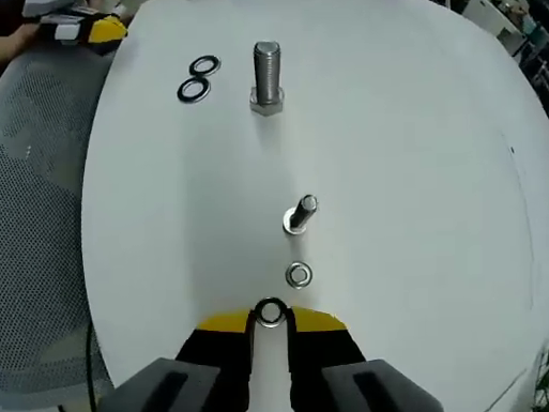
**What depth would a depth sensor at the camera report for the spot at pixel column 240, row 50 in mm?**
I'd say 214 millimeters.

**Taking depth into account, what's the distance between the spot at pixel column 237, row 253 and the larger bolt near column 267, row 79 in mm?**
I'd say 134 millimeters.

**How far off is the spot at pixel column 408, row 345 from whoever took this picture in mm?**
147 millimeters.

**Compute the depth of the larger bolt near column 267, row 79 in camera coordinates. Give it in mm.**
Close to 153 millimeters.

